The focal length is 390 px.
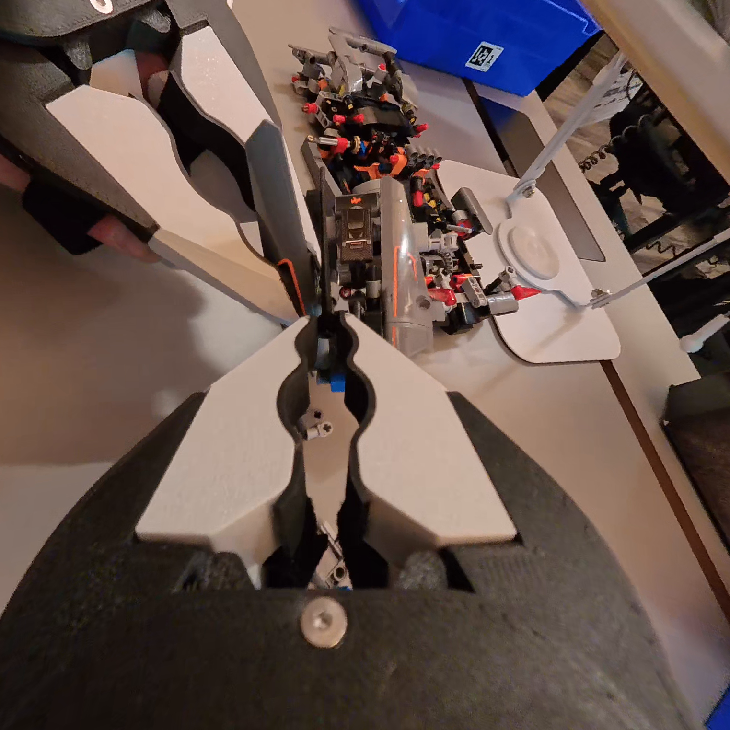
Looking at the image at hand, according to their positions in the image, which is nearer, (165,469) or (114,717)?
(114,717)

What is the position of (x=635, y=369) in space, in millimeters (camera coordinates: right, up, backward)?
(265, -3, -417)

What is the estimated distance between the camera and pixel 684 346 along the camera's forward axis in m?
0.253

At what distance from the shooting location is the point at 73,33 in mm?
96

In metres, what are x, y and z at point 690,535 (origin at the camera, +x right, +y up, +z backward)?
(0.258, -0.137, -0.347)

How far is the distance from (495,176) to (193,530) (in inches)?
18.54

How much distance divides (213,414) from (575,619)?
2.87 inches

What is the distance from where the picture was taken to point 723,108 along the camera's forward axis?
0.238 metres

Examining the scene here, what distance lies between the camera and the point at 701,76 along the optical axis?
0.789ft

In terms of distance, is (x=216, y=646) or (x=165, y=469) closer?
(x=216, y=646)

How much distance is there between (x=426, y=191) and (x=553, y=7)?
1.155ft

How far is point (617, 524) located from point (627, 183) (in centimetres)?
234.2

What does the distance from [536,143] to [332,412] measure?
0.513m

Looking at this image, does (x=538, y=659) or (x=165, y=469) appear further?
(x=165, y=469)

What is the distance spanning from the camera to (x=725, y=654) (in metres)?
0.309

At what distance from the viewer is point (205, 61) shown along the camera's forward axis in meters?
0.124

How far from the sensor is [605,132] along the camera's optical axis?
264.6cm

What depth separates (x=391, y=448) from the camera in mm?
81

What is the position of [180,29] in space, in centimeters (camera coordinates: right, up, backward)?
(-6.2, 11.2, -11.9)

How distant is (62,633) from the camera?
0.159 feet

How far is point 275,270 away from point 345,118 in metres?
0.218
